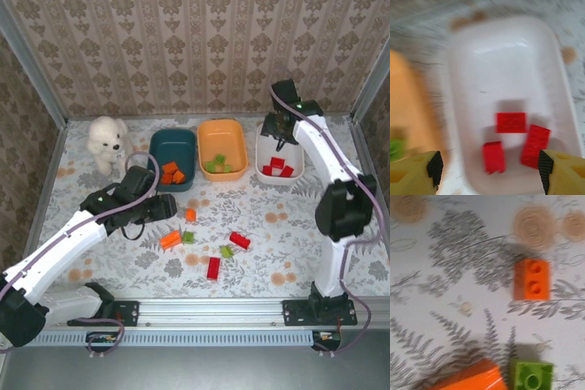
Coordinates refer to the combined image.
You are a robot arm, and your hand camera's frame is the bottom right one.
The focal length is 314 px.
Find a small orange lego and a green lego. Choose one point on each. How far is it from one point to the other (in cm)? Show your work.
Small orange lego: pixel (531, 279), depth ≈ 24.2 cm
Green lego: pixel (533, 380), depth ≈ 25.0 cm
Difference in the image plane ≈ 8.0 cm
Depth difference = 25.0 - 24.2 = 0.8 cm
Distance = sqrt(difference in the image plane^2 + depth difference^2) = sqrt(8.0^2 + 0.8^2) = 8.0 cm
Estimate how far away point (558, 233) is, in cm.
28.3
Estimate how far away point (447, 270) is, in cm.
24.8
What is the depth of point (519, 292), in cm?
25.2
